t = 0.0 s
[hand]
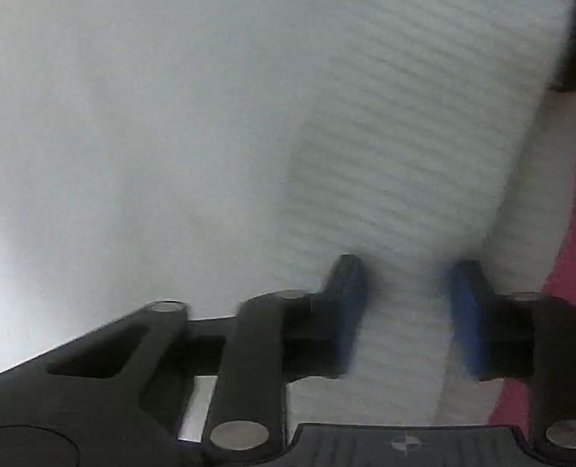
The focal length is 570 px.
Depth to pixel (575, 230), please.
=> 15.5 centimeters.
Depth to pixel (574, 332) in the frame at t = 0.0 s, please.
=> 8.8 centimeters.
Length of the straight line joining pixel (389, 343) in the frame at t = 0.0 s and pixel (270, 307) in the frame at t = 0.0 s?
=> 4.7 centimeters.
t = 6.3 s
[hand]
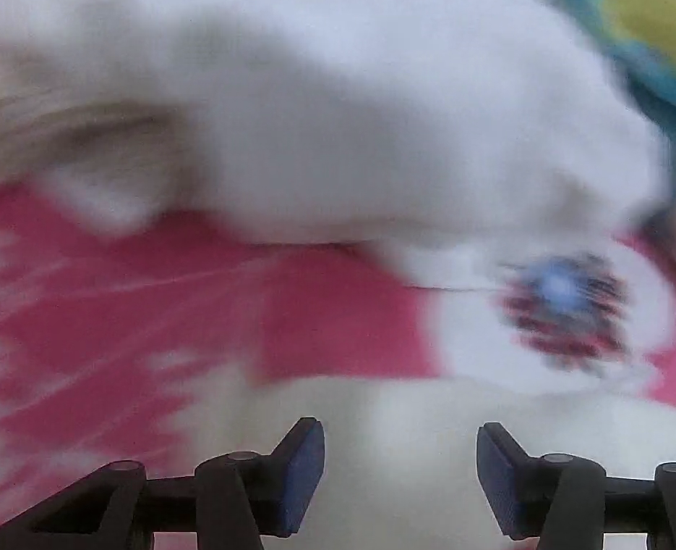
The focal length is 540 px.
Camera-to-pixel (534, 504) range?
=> 9.3 centimeters.
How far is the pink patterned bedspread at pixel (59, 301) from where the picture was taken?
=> 24.5 centimeters.
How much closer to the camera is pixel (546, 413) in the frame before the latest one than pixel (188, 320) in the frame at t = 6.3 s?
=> 19.7 centimeters.
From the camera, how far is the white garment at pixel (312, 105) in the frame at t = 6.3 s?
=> 24.0 centimeters.
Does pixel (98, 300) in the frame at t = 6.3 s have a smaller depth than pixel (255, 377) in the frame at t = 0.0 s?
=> No.
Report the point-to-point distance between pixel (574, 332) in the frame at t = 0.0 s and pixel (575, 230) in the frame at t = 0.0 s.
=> 7.8 centimeters.
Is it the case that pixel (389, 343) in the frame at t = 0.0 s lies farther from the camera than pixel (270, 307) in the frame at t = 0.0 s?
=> Yes.
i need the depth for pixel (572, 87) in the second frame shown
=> 25.9 centimeters.
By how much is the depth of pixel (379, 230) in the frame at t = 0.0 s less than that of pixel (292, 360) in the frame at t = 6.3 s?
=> 12.1 centimeters.
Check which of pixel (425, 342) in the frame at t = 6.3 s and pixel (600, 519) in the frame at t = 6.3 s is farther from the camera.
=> Pixel (425, 342) in the frame at t = 6.3 s.
